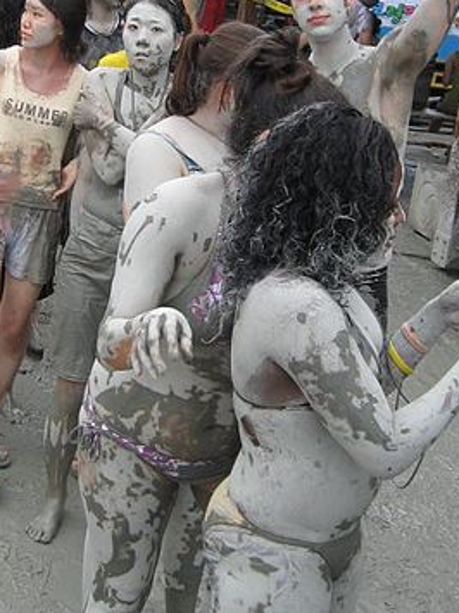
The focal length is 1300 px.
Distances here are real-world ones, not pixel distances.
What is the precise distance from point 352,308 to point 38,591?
1.92 metres

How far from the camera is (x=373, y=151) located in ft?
7.54

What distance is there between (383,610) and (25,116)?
6.54ft

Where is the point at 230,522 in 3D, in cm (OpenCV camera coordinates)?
(0, 41, 248)

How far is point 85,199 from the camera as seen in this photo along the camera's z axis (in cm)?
427

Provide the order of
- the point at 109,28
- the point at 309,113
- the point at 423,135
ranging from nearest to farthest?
1. the point at 309,113
2. the point at 109,28
3. the point at 423,135

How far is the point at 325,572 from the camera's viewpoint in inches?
97.4

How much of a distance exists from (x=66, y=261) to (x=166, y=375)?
1518mm

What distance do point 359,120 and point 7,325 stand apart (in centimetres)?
243

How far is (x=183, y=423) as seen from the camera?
2.84m

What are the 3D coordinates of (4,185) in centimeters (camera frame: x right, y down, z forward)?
(-77, -41, 442)

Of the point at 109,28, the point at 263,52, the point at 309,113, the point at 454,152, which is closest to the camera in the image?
the point at 309,113

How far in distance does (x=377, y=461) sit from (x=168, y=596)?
1.51 metres

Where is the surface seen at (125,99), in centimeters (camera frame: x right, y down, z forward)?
(-34, -68, 423)

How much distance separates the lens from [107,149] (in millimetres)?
4173

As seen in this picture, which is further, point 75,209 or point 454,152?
point 454,152

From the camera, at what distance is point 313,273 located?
233 cm

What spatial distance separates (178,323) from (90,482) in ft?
2.46

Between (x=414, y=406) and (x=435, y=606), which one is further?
(x=435, y=606)

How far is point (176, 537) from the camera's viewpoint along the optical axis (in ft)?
11.2

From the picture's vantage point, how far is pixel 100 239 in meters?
4.18

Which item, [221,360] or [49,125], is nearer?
[221,360]

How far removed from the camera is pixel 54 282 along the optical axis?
16.5 ft
